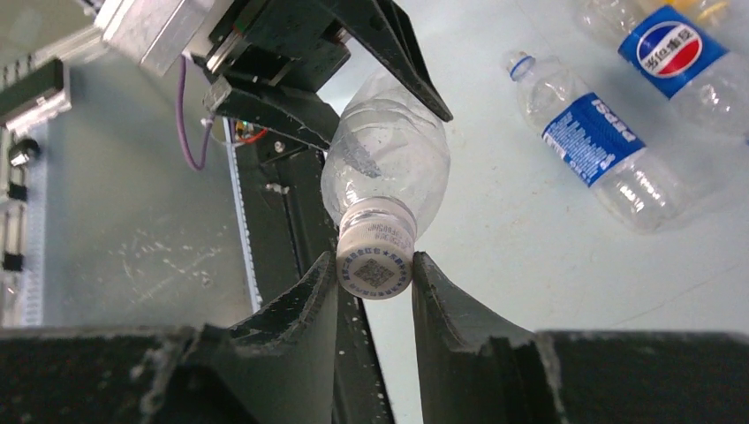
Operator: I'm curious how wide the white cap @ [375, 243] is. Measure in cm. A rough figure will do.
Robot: 3 cm, roughly.
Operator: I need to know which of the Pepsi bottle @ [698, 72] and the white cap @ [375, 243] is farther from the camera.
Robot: Probably the Pepsi bottle.
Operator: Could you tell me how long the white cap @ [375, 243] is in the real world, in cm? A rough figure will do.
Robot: Around 4 cm long.
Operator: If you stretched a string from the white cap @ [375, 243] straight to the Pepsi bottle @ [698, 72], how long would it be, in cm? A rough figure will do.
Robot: That's roughly 41 cm.
